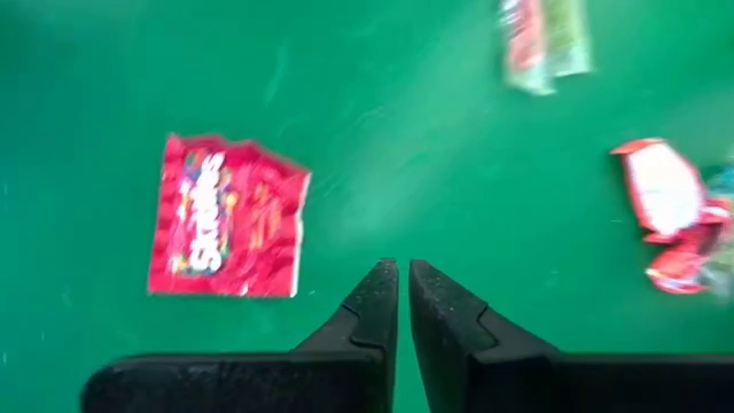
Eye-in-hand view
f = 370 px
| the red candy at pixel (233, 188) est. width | 7.3 cm |
